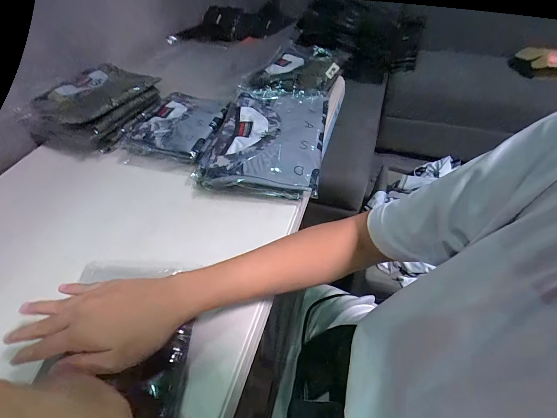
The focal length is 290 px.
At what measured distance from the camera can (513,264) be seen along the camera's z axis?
0.209 m

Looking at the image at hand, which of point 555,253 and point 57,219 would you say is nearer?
point 555,253

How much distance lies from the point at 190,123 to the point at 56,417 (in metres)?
0.520

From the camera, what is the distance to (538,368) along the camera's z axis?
185 millimetres

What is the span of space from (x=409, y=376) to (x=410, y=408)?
28 mm

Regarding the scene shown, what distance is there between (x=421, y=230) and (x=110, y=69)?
752mm

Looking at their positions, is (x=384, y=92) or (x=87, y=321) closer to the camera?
(x=87, y=321)

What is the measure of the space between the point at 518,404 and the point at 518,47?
1.930 metres

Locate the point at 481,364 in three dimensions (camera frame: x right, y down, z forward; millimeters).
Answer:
(158, 120, 222)

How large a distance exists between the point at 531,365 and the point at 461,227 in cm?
11.3

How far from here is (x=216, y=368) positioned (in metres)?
0.351

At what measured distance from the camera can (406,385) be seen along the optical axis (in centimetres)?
29.0

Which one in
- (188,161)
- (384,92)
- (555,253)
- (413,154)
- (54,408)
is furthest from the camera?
(413,154)

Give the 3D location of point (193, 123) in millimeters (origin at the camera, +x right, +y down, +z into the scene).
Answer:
(-181, -181, 609)

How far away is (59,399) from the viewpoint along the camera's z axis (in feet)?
0.738

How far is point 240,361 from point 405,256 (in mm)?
240

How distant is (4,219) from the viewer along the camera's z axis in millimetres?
586

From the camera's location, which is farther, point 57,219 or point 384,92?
point 384,92

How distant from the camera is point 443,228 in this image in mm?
275

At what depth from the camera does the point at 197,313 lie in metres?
0.315

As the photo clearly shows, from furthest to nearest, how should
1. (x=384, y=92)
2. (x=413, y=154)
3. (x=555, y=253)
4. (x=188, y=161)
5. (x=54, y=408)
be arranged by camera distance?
1. (x=413, y=154)
2. (x=384, y=92)
3. (x=188, y=161)
4. (x=54, y=408)
5. (x=555, y=253)

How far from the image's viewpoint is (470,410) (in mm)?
222

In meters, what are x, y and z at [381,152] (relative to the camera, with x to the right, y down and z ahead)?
(0.592, -0.324, 1.651)
